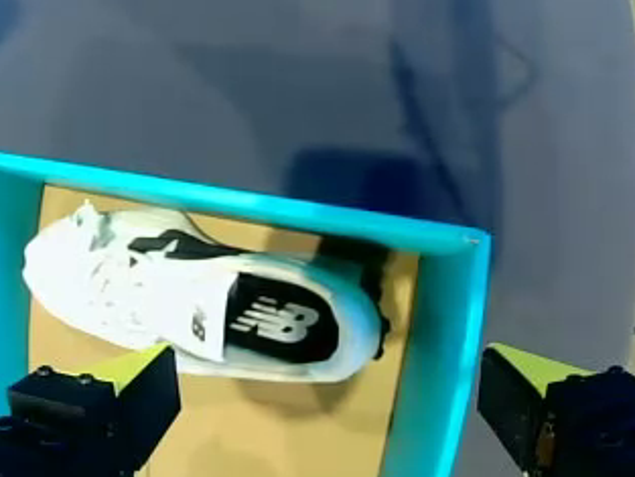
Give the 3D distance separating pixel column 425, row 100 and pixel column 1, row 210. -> around 0.388 meters
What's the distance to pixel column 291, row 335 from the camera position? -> around 0.298 meters
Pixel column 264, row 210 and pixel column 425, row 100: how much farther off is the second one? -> around 0.138 meters
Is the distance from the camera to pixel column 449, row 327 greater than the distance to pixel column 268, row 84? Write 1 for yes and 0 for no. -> 0
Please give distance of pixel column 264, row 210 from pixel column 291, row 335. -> around 0.118 meters
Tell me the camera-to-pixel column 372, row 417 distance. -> around 0.344 meters
